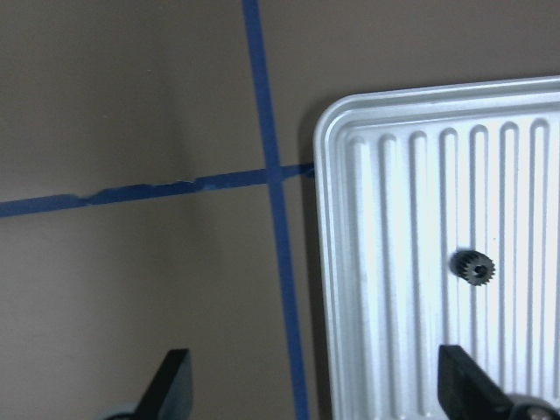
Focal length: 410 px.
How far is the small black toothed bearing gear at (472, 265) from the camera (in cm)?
27.8
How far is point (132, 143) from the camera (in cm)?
26.5
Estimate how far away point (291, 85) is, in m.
0.26
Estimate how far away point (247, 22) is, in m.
0.26
